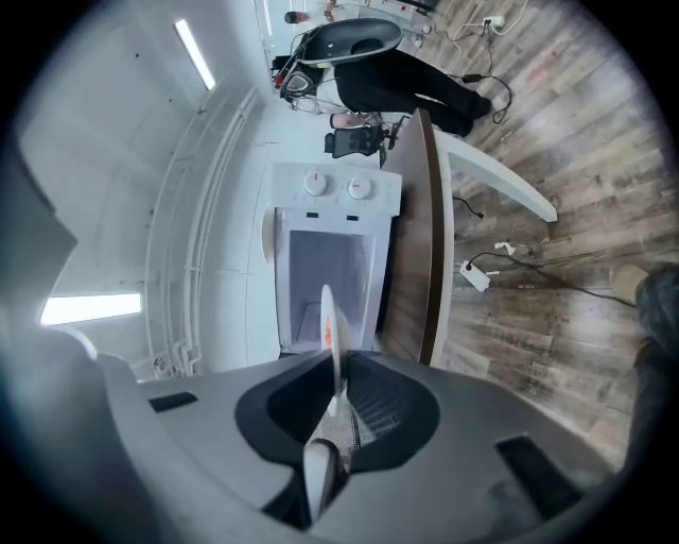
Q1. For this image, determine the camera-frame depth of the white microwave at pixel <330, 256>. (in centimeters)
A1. 57.1 cm.

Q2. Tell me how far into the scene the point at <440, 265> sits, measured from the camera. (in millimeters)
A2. 211 mm.

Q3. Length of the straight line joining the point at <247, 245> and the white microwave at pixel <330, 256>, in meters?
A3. 2.164 m.

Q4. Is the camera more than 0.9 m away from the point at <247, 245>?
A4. Yep.

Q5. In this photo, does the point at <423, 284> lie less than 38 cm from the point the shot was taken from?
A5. Yep.

